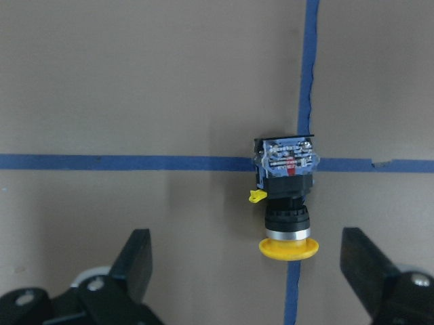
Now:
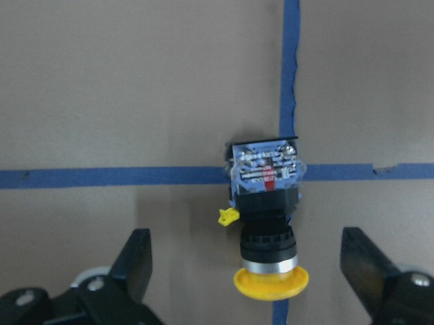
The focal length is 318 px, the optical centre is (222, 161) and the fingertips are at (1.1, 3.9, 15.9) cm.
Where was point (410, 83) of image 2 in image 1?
[404, 95]
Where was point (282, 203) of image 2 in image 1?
[300, 186]
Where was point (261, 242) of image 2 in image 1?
[283, 216]
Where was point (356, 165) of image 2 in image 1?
[358, 159]
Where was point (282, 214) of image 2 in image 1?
[299, 194]
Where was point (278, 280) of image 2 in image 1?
[295, 246]
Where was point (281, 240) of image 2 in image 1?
[298, 215]
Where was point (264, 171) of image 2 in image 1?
[287, 161]
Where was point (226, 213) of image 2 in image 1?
[256, 193]
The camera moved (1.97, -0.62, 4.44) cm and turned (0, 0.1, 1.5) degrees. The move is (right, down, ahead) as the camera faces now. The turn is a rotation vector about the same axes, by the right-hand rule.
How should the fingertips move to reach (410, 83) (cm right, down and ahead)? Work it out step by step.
Same point in image 1: (404, 95)
Lens distortion: small
Corrected for the turn = (404, 95) rotated by (0, -0.1, -1.5) degrees = (401, 90)
Disparity in x = 401 - 410 = -9 px, too small to triangulate
Depth by eye: about 18.8 cm
Right of the camera = (x - centre x) * depth / focal length = (410 - 222) * 18.8 / 318 = 11.1 cm
Down from the camera = (y - centre y) * depth / focal length = (83 - 161) * 18.8 / 318 = -4.6 cm
From the fingertips = (right, down, depth) - fingertips = (11.1, -4.6, 18.8) - (1.1, 3.9, 15.9) = (10.0, -8.5, 2.9) cm
Would closing now pinch that exact spot? no
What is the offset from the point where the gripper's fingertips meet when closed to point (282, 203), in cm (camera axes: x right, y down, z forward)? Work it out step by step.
Same point in image 1: (300, 186)
Lens distortion: small
Corrected for the turn = (300, 186) rotated by (0, -0.1, -1.5) degrees = (300, 184)
Disparity in y = 184 - 203 = -19 px
Pixels from centre = 184 - 161 = 23 px
Depth = (focal length * move down - pixels from centre * move ahead) / disparity = (318 * (-0.62) - 23 * 4.44) / (-19) = (-197.16 - 102.12) / (-19) = -299.28 / (-19) = 15.8 cm
Right of the camera = (x - centre x) * depth / focal length = (282 - 222) * 15.8 / 318 = 3.0 cm
Down from the camera = (y - centre y) * depth / focal length = (203 - 161) * 15.8 / 318 = 2.1 cm
From the fingertips = (right, down, depth) - fingertips = (3.0, 2.1, 15.8) - (1.1, 3.9, 15.9) = (1.9, -1.8, -0.1) cm
Would closing now pinch that exact spot? maybe
